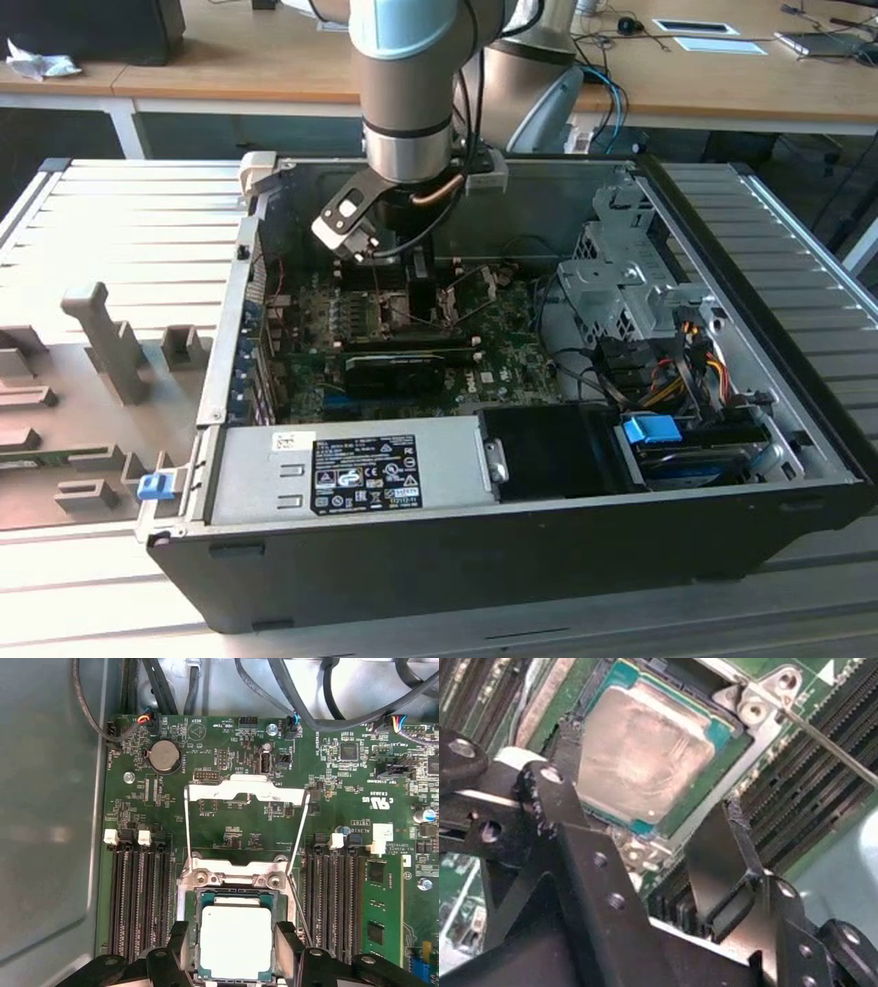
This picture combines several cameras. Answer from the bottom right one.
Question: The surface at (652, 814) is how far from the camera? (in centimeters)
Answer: about 17.4 cm

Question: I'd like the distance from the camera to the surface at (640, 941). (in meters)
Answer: about 0.072 m

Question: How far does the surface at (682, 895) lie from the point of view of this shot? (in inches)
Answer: about 8.1 in

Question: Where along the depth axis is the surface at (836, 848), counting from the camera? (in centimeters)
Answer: about 19.6 cm

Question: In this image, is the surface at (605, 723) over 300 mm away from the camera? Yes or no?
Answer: no

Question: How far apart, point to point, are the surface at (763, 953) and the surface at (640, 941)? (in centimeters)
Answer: about 3.3 cm

